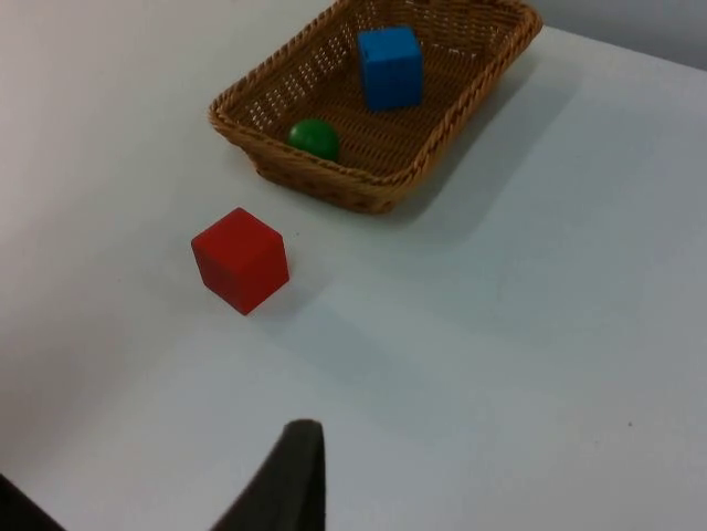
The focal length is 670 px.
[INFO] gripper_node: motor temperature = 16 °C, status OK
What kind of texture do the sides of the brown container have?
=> The sides have a woven, wicker-like texture with small gaps in the weave.
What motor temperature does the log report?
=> The log reports a motor temperature of 16 °C.
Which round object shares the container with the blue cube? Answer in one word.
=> Ball
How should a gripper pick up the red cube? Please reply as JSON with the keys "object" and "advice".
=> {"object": "red cube", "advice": "Line the jaws up with two opposite faces, close them gently, and lift straight up."}
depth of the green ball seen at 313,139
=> about 0.546 meters
